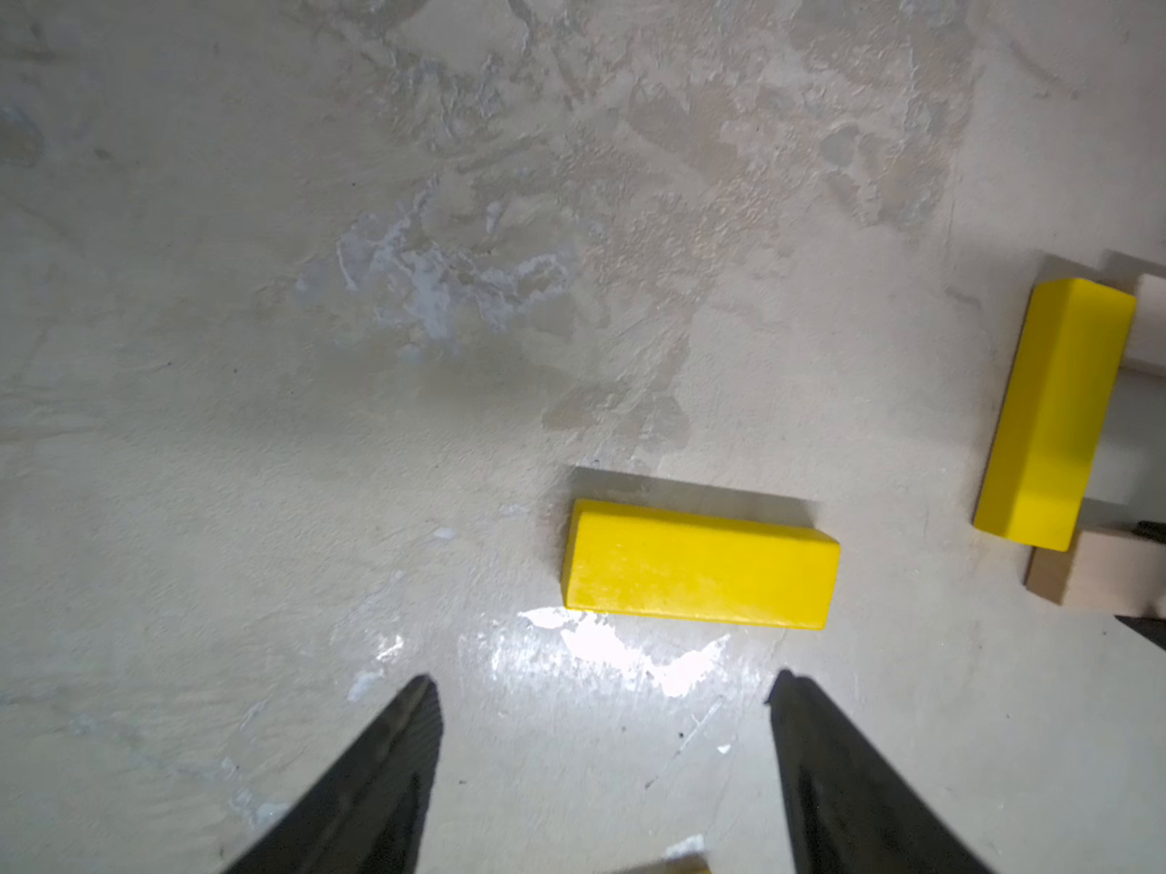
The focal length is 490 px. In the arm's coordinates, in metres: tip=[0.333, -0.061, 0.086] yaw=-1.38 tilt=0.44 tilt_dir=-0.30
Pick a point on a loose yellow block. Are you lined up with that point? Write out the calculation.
Loose yellow block: pixel (701, 565)
Spot straight below the gripper: (582, 585)
Error right in the image ≈ 0.038 m
Error up in the image ≈ 0.004 m
Image right, in the arm's axes = (cos(yaw), sin(yaw)) = (cos(-1.38), sin(-1.38)) = (0.190, -0.982)
Image up, in the arm's axes = (-sin(yaw), cos(yaw)) = (0.982, 0.190)
Move = error right × image right + error up × image up = 0.038 × (0.190, -0.982) + 0.004 × (0.982, 0.190) = (0.011, -0.037) m
Target = tip + move = (0.333, -0.061) + (0.011, -0.037) = (0.344, -0.098) m
Length of the move = √(0.011² + (-0.037)²) = 0.039 m
Lined up (within 0.02 m)? 0.039 ≥ 0.02, so no
